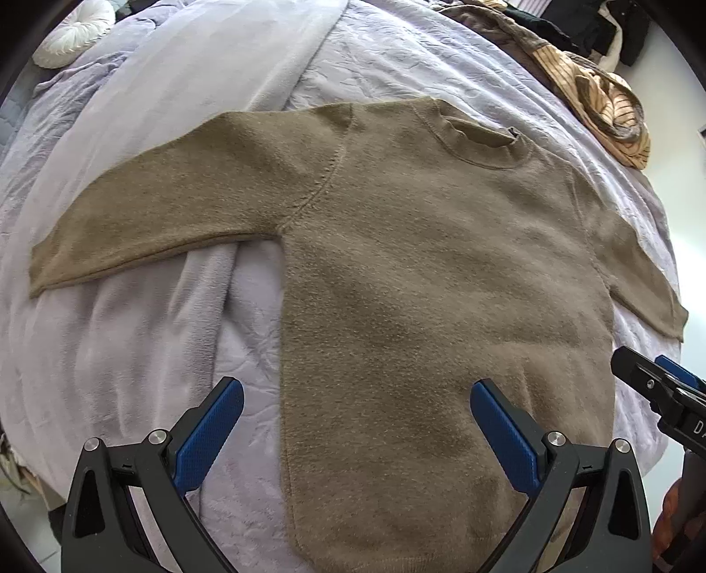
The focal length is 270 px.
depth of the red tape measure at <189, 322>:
no red tape measure in view
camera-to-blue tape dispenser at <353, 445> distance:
not in frame
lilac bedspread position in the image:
<132, 352>
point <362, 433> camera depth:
20.3 centimeters
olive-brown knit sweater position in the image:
<419, 273>
